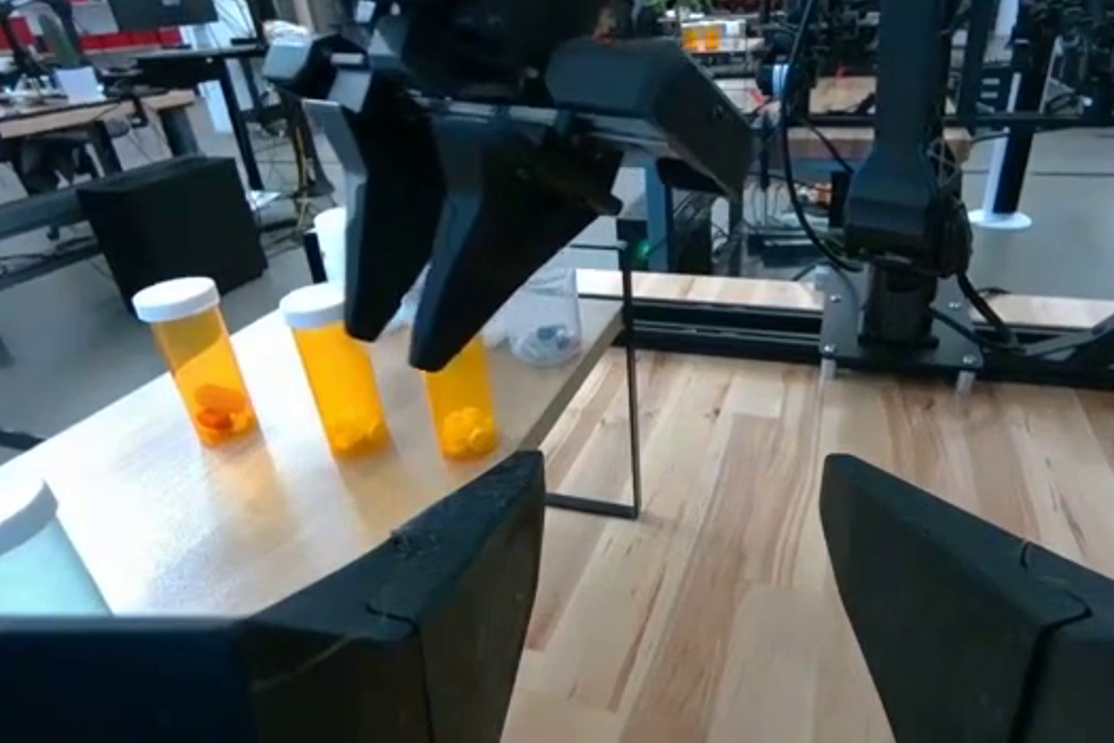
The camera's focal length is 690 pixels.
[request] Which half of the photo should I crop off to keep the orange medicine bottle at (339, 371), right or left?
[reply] Right.
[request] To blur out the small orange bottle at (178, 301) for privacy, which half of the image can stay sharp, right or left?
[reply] Right.
